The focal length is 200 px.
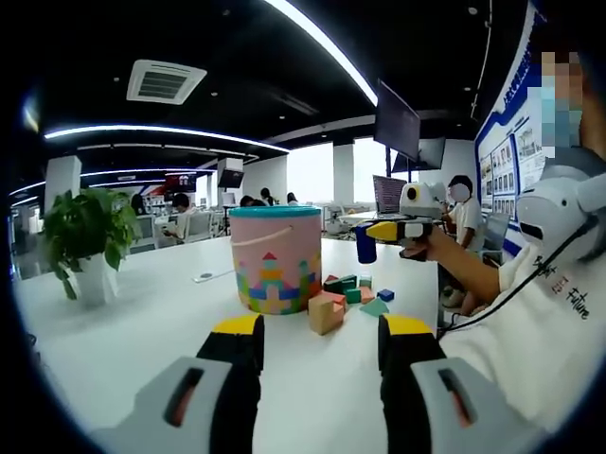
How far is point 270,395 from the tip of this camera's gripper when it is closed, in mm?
161

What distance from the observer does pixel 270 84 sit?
8.201 ft

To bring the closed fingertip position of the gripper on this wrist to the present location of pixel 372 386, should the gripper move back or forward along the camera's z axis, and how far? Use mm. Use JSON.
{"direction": "forward", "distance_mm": 57}

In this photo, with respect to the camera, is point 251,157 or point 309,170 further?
point 251,157

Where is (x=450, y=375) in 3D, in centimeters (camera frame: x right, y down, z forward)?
(4.9, 5.3, 4.5)

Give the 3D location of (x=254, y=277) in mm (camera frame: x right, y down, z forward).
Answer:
(-116, 89, 351)

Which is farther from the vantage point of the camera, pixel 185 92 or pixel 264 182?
pixel 264 182

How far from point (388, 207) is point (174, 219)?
2.934m

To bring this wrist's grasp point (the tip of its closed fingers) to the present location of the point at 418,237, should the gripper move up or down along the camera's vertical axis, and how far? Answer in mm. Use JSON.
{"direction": "up", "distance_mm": 36}

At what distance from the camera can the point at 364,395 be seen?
6.61 inches

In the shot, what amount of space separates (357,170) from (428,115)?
2269 mm

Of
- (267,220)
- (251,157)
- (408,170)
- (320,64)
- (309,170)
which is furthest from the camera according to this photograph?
(251,157)

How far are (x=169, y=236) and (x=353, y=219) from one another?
8.603 ft

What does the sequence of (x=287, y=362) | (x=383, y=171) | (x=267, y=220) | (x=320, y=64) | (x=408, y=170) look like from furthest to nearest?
(x=383, y=171)
(x=320, y=64)
(x=408, y=170)
(x=267, y=220)
(x=287, y=362)

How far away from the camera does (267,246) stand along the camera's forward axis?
339 millimetres

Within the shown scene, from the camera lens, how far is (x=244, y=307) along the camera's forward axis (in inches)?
14.89

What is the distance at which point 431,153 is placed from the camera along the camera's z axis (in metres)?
1.490

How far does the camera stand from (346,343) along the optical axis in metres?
0.274

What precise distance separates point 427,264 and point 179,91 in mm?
3046

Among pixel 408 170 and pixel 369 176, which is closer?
pixel 408 170

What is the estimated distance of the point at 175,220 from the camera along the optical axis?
238.8 cm

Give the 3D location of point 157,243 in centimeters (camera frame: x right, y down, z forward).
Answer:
(-216.3, 18.7, 206.3)

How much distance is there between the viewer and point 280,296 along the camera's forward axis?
0.355 meters

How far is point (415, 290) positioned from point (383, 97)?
92.2 centimetres

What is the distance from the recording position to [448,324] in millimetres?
307

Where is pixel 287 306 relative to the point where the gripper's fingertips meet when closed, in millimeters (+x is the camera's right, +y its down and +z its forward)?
(-54, 98, 236)

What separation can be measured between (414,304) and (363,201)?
180.68 inches
